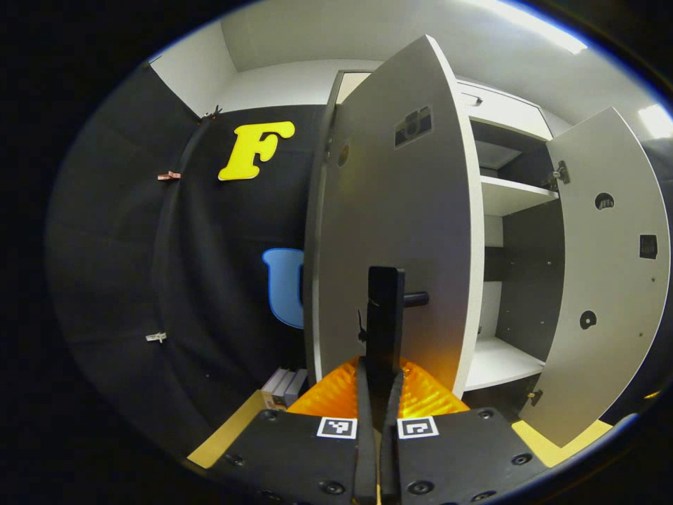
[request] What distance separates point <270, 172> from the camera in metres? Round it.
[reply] 0.19 metres
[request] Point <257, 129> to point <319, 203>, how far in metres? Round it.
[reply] 0.14 metres
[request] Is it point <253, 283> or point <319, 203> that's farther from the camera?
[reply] point <253, 283>
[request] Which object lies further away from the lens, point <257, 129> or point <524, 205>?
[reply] point <257, 129>
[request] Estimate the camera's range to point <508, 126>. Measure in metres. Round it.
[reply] 0.07 metres
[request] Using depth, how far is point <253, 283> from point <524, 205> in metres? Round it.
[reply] 0.22 metres
